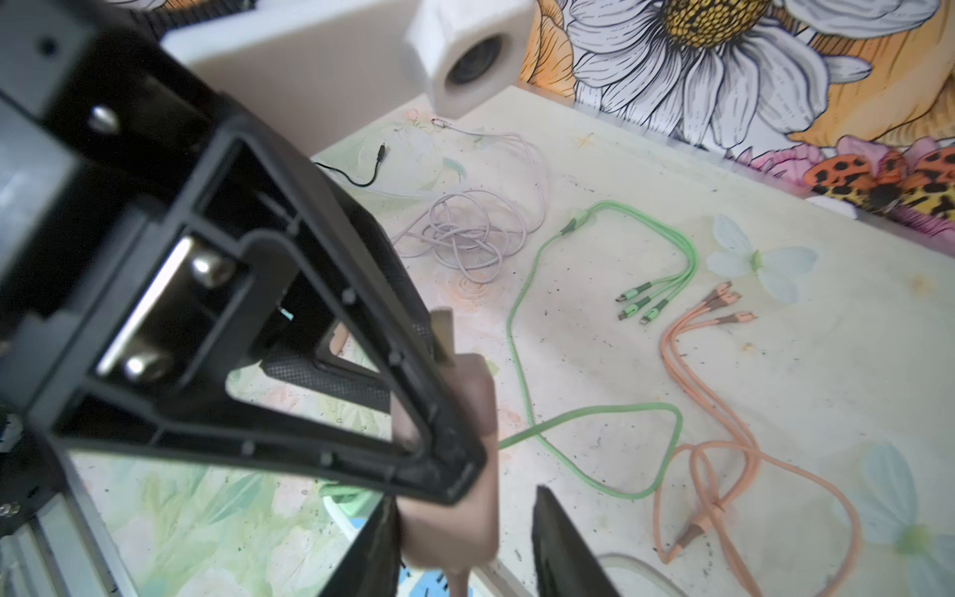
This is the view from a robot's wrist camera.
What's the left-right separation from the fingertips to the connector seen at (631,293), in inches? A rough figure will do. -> right: 7 in
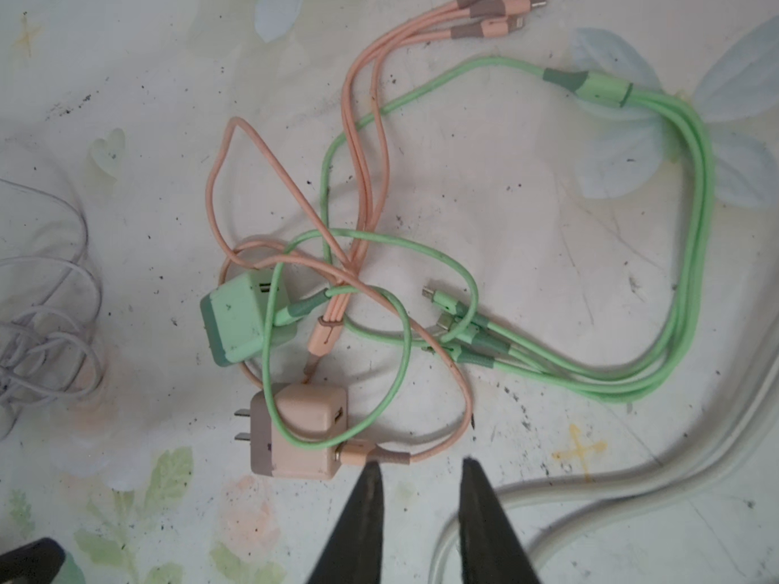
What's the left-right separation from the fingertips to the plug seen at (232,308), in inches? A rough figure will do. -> left: 4 in
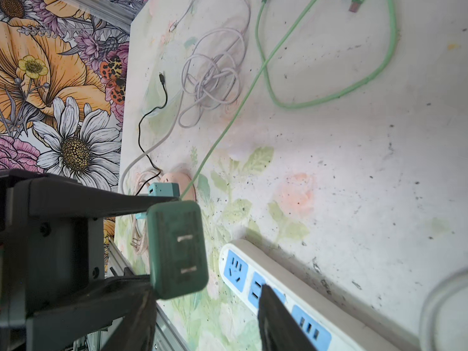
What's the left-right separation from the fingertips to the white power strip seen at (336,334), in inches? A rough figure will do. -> right: 4 in
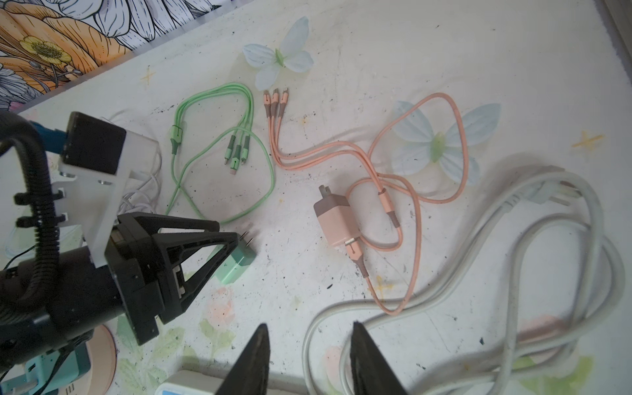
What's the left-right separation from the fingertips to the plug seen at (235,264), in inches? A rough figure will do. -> left: 3 in
